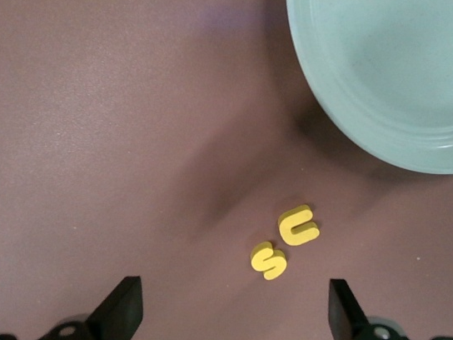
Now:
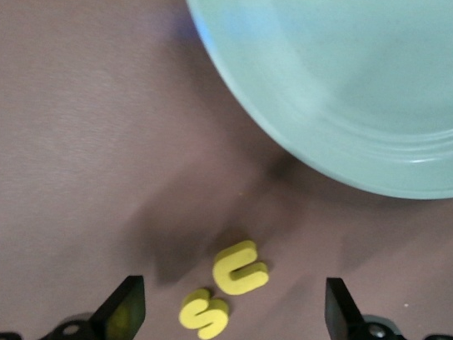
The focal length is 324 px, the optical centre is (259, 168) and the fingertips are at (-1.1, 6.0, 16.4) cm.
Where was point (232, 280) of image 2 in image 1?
[293, 234]
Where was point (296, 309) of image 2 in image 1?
[337, 258]
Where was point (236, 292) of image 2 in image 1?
[295, 243]
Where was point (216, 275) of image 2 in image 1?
[281, 229]
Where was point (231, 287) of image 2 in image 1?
[291, 239]
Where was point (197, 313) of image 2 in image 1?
[265, 259]
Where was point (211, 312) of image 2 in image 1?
[275, 259]
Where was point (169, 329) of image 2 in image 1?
[240, 271]
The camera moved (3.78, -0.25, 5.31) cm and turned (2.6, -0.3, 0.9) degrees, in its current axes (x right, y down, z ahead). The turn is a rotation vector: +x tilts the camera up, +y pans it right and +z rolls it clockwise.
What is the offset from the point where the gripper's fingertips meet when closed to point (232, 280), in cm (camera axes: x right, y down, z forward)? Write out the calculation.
Same point in image 1: (293, 234)
Lens distortion: small
With the camera's turn undone = (293, 234) rotated by (-2.6, 0.3, -0.9) degrees = (296, 249)
Disparity in x = 296 − 232 = 64 px
Pixels from centre = 296 − 259 = 37 px
Depth = (focal length × move right − pixels from centre × move ahead) / disparity = (324 × 3.78 − 37 × 5.31) / 64 = (1224.72 − 196.47) / 64 = 1028.25 / 64 = 16.1 cm
Right of the camera = (x − centre x) × depth / focal length = (232 − 259) × 16.1 / 324 = -1.3 cm
Down from the camera = (y − centre y) × depth / focal length = (280 − 168) × 16.1 / 324 = 5.6 cm
From the fingertips = (right, down, depth) − fingertips = (-1.3, 5.6, 16.1) − (-1.1, 6.0, 16.4) = (-0.2, -0.4, -0.3) cm
Would the fingertips close on that exact spot? yes
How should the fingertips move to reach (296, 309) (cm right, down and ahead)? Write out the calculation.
Same point in image 1: (337, 258)
Lens distortion: small
With the camera's turn undone = (337, 258) rotated by (-2.6, 0.3, -0.9) degrees = (341, 273)
Disparity in x = 341 − 296 = 45 px
Pixels from centre = 341 − 259 = 82 px
Depth = (focal length × move right − pixels from centre × move ahead) / disparity = (324 × 3.78 − 82 × 5.31) / 45 = (1224.72 − 435.42) / 45 = 789.3 / 45 = 17.5 cm
Right of the camera = (x − centre x) × depth / focal length = (296 − 259) × 17.5 / 324 = 2.0 cm
Down from the camera = (y − centre y) × depth / focal length = (309 − 168) × 17.5 / 324 = 7.6 cm
From the fingertips = (right, down, depth) − fingertips = (2.0, 7.6, 17.5) − (-1.1, 6.0, 16.4) = (3.1, 1.6, 1.1) cm
Would the fingertips close on that exact spot? maybe
